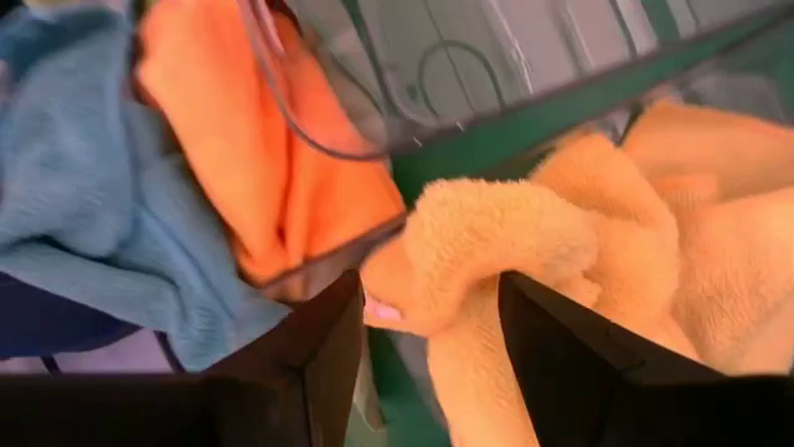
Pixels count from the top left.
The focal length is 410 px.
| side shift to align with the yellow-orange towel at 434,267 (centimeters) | left by 0.1 |
